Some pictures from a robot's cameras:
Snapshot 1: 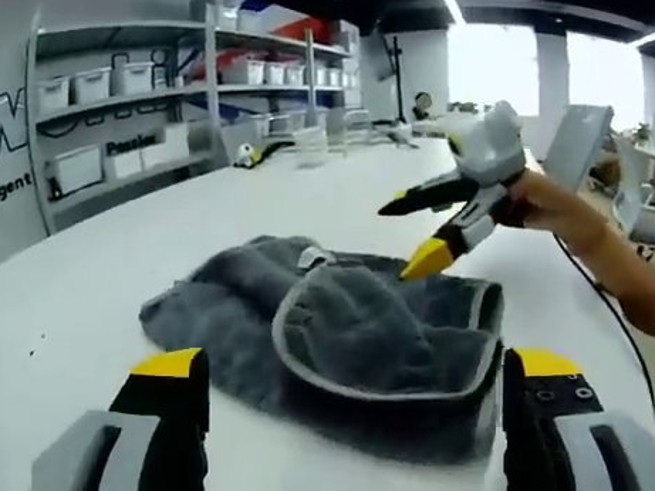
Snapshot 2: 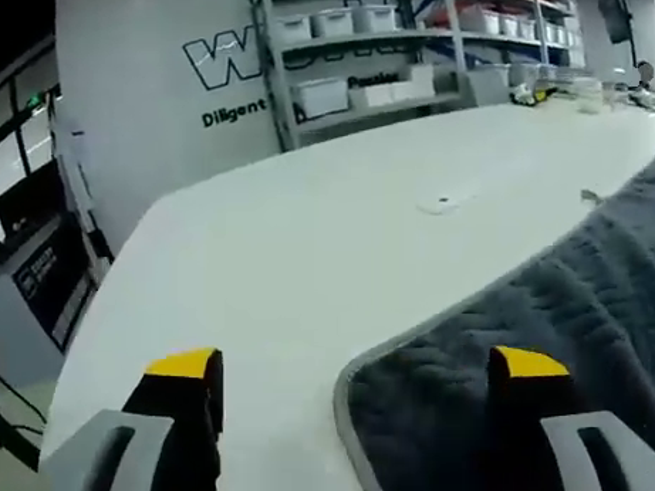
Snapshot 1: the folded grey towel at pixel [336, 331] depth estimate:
0.6 feet
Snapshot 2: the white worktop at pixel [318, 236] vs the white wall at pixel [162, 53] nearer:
the white worktop
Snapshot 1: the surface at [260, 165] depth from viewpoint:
3.8 feet
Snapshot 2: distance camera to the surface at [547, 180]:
1.1 feet
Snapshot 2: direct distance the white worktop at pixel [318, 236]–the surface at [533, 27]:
12.4 feet
